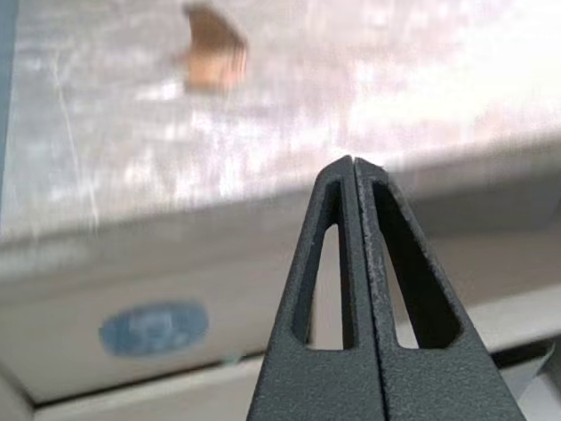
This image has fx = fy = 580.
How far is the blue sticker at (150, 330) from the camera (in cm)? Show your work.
Physical size ≈ 9.9 cm
Opposite edges: (100, 339), (207, 320)
Size in the image = √((207 - 100)² + (339 - 320)²) = 109 px
Distance = focal length × physical size / size in the image = 580 × 9.9 / 109 = 52.7 cm
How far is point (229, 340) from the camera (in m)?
0.611
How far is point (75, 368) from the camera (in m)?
0.559
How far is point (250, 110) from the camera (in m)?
0.461
